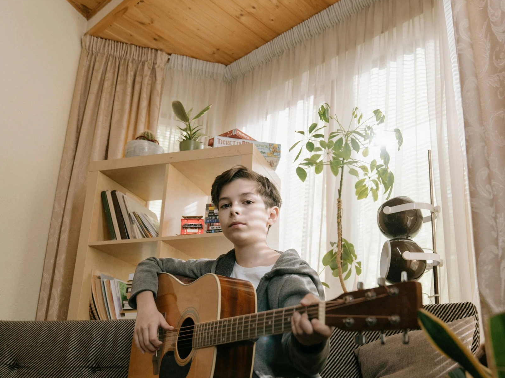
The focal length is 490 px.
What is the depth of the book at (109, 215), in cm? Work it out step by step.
Edges: (104, 190), (114, 240)
Physical size ≈ 26.6 cm
Size in the image = √((114 - 104)² + (240 - 190)²) = 51 px
Distance from the camera = focal length · physical size / size in the image = 490 · 26.6 / 51 = 255.6 cm
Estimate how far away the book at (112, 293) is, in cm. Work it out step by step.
Edges: (106, 275), (114, 319)
Physical size ≈ 22.6 cm
Size in the image = √((114 - 106)² + (319 - 275)²) = 45 px
Distance from the camera = focal length · physical size / size in the image = 490 · 22.6 / 45 = 246.1 cm
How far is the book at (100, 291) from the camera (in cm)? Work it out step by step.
Edges: (92, 270), (103, 319)
Physical size ≈ 25.3 cm
Size in the image = √((103 - 92)² + (319 - 270)²) = 50 px
Distance from the camera = focal length · physical size / size in the image = 490 · 25.3 / 50 = 247.9 cm
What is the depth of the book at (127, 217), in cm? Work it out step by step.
Edges: (121, 191), (134, 238)
Physical size ≈ 25.4 cm
Size in the image = √((134 - 121)² + (238 - 191)²) = 49 px
Distance from the camera = focal length · physical size / size in the image = 490 · 25.4 / 49 = 254.0 cm
